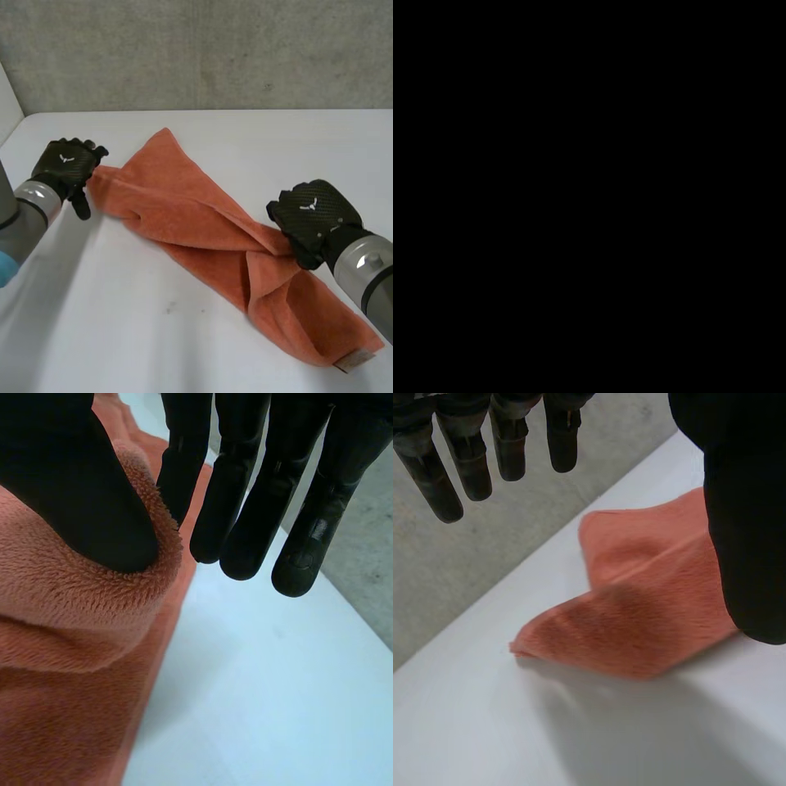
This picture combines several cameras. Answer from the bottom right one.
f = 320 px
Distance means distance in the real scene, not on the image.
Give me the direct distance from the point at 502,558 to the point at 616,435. 13.1 in.
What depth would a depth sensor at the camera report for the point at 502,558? 23.6 in.
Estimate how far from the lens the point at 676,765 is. 6.5 in.
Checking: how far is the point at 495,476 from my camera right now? 22.0 in.
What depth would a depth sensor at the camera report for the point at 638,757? 7.1 in.
